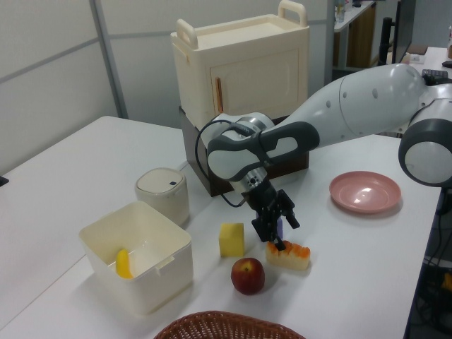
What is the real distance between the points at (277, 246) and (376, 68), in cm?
48.0
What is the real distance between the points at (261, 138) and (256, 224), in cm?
27.3
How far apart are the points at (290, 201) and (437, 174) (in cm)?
50.1
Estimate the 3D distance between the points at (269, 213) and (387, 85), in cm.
44.6
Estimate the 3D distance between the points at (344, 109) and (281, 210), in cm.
39.8
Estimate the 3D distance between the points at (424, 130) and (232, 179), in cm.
38.8
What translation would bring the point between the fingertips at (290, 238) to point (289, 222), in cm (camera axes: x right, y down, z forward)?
0.3, -3.6, 3.3
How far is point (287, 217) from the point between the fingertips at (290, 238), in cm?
5.7
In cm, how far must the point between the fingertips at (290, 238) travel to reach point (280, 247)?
5.8
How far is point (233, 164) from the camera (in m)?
0.843
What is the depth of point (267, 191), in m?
0.999
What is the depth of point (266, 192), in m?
0.998
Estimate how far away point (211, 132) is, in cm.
96.3
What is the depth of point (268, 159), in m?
0.805
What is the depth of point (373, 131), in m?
0.716
